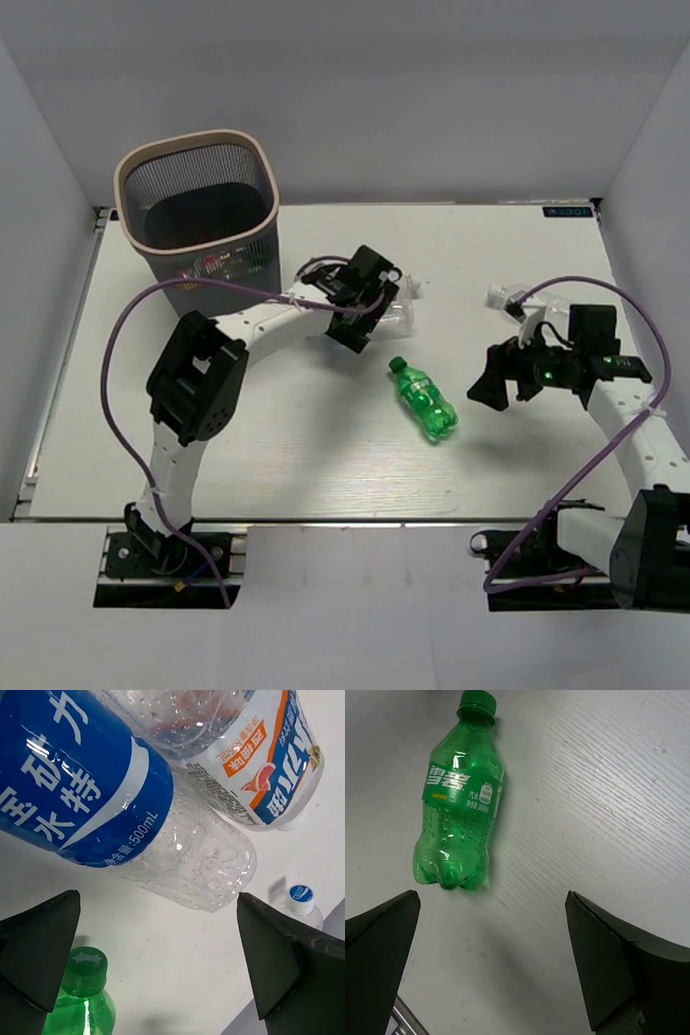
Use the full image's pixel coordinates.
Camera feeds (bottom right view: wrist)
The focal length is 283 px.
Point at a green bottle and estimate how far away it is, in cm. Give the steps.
Pixel: (457, 798)
Opposite edges: (425, 783), (500, 795)
Span in the image = sqrt((500 - 425)^2 + (795 - 783)^2) = 76 px
True span ≈ 5.9 cm
Distance = focal length * true span / span in the image = 283 * 5.9 / 76 = 22.0 cm
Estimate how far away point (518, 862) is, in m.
0.250
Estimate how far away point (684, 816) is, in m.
0.206
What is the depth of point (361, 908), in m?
0.313
